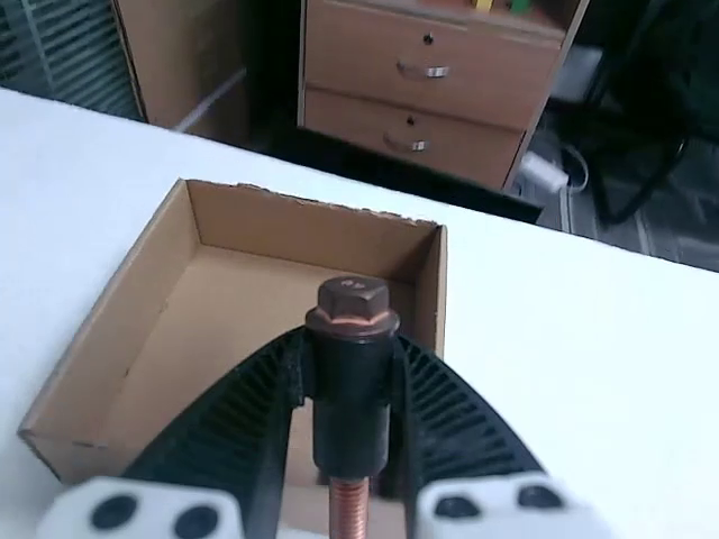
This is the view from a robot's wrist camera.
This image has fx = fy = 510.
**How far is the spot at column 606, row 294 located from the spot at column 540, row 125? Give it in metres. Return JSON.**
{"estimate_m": 1.377}

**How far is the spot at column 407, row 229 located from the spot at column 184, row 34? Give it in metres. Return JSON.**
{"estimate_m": 0.909}

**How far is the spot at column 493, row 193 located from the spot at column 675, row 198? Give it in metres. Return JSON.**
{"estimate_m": 0.807}

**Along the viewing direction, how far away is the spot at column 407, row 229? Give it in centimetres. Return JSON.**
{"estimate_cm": 27.8}

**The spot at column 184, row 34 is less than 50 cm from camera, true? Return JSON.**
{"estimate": false}

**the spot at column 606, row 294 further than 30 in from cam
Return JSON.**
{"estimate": false}

